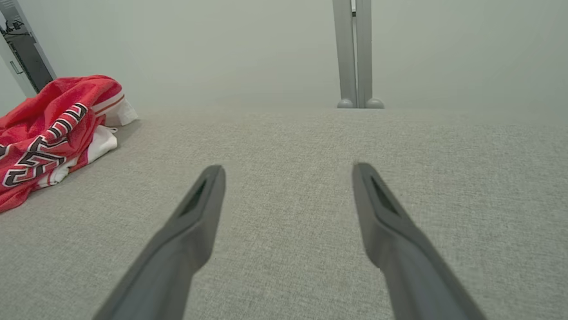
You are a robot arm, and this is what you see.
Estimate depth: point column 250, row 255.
238 millimeters

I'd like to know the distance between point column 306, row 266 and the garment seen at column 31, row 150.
339 millimeters

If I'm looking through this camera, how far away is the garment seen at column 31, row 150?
349 millimeters

